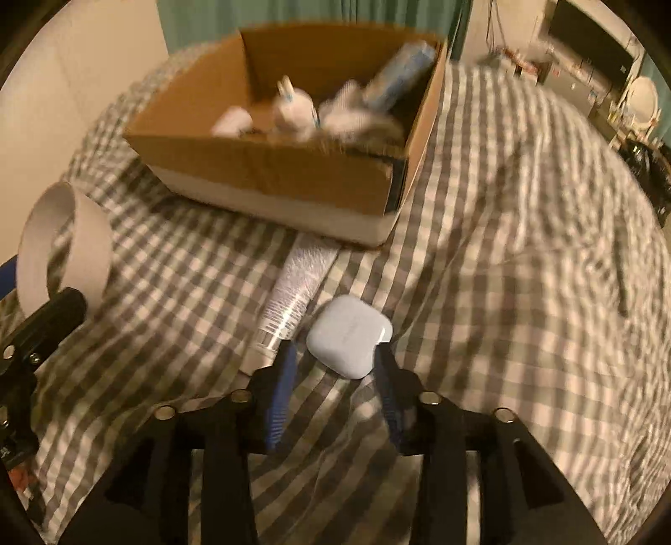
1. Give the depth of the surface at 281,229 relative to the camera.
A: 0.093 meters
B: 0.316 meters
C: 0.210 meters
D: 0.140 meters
C
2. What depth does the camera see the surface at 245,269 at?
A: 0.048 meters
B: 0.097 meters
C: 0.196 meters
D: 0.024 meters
C
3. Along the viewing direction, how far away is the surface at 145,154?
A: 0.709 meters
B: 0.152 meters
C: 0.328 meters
B
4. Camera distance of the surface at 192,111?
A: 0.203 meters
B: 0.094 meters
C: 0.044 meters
A
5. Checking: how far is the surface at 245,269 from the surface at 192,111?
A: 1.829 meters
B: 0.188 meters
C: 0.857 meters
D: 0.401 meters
B
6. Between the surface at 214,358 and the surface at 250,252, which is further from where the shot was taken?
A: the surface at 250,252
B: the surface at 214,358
A
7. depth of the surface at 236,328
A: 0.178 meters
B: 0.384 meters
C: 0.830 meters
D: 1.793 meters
A
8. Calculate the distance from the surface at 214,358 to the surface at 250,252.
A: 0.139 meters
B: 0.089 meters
B
